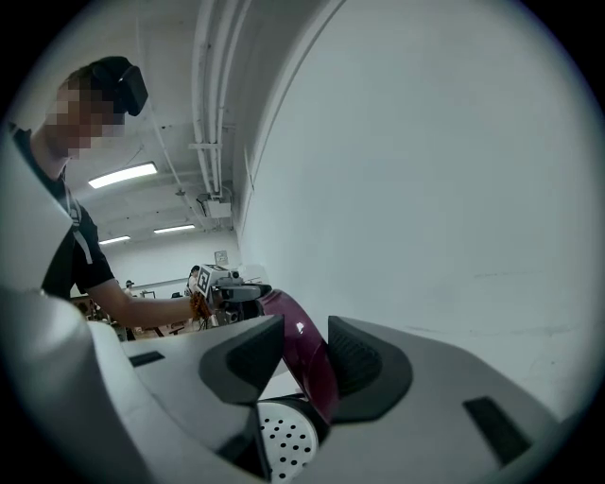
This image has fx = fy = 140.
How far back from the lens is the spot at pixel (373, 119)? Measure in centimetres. Close to 26.0 cm.
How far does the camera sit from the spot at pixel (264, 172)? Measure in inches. 42.1 in.
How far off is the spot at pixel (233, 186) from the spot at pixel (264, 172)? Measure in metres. Estimated: 2.632 m.
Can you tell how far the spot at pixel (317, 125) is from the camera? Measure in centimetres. It's roughly 44.1 cm from the lens.
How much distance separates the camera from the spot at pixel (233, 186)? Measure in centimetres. Its depth is about 313.1 cm.
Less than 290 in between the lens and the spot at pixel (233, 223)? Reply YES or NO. YES
